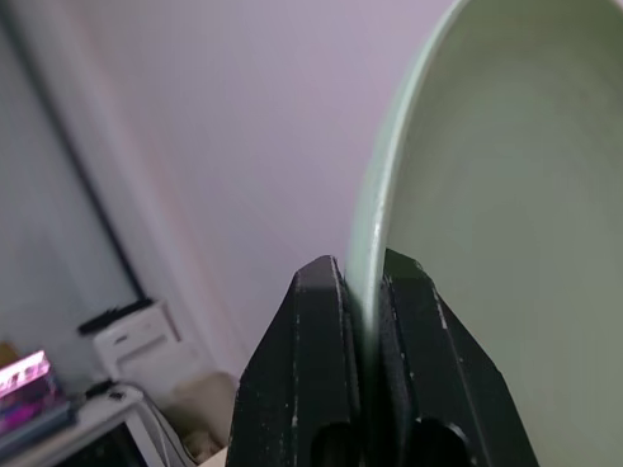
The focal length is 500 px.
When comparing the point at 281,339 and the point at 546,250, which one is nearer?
the point at 281,339

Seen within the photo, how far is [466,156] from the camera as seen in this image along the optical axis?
0.423 feet

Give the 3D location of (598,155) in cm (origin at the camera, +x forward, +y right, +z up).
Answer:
(16.7, 9.5, 2.6)

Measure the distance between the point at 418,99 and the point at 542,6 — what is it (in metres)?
0.07

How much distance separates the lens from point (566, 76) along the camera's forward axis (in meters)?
0.15

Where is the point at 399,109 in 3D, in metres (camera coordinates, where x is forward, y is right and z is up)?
(0.084, 0.015, 0.021)

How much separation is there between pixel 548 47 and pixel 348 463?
0.430 feet

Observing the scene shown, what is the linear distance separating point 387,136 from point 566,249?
104 millimetres

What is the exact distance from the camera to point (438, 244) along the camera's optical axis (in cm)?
12.2

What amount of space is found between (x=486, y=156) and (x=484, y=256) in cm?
2.7

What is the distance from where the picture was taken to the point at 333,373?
0.208 feet

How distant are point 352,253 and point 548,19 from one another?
0.332ft

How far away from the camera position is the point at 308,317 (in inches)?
2.73

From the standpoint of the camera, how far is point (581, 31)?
14.7cm

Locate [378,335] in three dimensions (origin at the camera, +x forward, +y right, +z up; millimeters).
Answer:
(74, 10, -15)

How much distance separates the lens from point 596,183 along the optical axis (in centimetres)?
16.8

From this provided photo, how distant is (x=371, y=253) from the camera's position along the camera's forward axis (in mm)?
77

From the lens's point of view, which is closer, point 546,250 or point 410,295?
point 410,295

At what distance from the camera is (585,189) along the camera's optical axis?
0.17 metres

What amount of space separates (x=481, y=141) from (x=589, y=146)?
5.6cm

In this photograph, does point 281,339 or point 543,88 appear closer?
point 281,339
